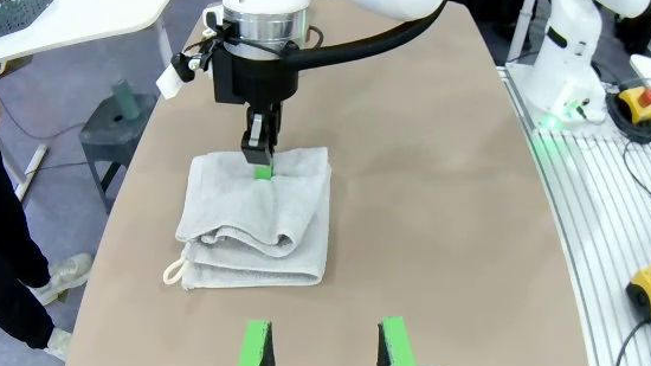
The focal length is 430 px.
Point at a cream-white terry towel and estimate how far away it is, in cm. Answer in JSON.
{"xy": [251, 232], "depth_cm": 47.5}
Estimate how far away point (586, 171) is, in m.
0.761
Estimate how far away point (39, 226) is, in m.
1.619
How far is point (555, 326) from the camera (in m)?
0.435
